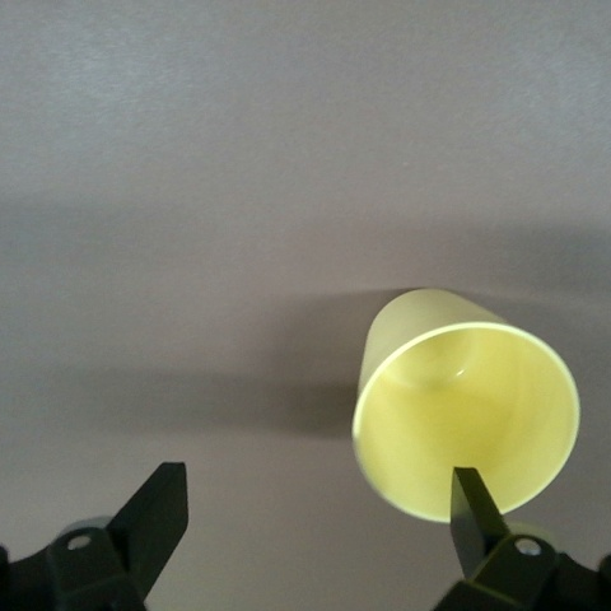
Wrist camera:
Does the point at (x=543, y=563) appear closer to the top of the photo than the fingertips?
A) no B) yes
A

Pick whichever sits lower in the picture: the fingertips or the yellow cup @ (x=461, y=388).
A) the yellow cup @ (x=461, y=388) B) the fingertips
B

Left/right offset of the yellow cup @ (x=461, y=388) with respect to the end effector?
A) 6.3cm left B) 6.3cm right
B

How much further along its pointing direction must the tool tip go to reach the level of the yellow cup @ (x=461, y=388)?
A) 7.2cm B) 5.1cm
A

